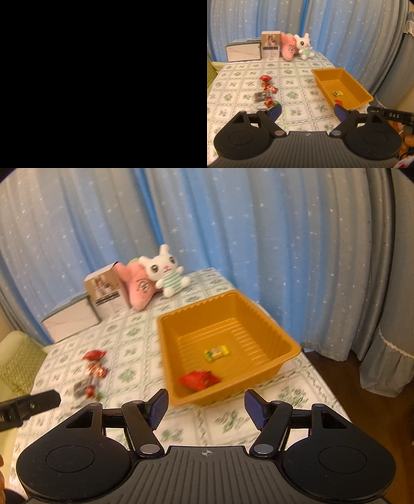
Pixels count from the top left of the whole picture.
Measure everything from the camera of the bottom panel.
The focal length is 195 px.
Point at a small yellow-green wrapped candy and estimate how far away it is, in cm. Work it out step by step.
Location: (217, 353)
Opposite edges: (204, 357), (228, 349)
Span in pixels = sqrt((228 - 204)**2 + (357 - 349)**2) = 25 px
Actual span ~ 5.1 cm
Depth = focal length * actual span / span in pixels = 195 * 5.1 / 25 = 39.8 cm
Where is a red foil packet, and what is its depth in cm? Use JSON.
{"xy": [199, 379], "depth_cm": 32.4}
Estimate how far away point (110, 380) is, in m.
0.43
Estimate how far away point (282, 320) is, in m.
1.04
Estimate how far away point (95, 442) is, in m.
0.05
